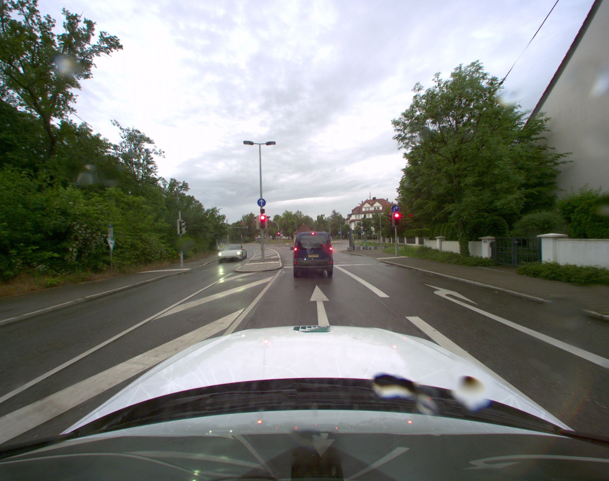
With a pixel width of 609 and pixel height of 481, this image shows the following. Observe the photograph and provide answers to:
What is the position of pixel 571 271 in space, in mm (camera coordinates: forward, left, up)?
(6453, -7428, -912)

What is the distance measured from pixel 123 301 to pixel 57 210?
7311mm

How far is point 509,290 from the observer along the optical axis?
599cm

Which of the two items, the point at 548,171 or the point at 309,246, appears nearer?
the point at 309,246

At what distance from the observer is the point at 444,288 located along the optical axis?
686 cm

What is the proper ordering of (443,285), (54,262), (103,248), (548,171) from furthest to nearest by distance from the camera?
(548,171)
(103,248)
(54,262)
(443,285)

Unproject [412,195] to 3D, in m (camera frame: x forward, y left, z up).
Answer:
(16.98, -7.76, 3.22)

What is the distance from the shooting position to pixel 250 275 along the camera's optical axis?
395 inches

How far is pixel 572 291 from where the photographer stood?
5.59 meters

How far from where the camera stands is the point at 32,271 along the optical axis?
31.0 feet

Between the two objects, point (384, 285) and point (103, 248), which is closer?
point (384, 285)

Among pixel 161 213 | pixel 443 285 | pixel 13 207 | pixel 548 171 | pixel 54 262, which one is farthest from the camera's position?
pixel 161 213

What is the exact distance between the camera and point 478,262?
10.1m

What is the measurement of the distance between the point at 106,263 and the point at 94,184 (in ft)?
55.5

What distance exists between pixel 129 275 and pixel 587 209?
20.7 metres

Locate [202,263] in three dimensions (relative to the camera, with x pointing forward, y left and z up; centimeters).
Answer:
(1797, 841, -191)

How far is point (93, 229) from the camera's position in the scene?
1095 centimetres

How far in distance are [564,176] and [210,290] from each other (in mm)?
20272

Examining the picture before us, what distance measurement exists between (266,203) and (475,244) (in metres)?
12.3

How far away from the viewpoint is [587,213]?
7014 mm

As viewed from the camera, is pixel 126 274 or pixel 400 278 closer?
pixel 400 278

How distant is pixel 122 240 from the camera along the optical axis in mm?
13663

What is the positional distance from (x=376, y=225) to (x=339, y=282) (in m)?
35.5
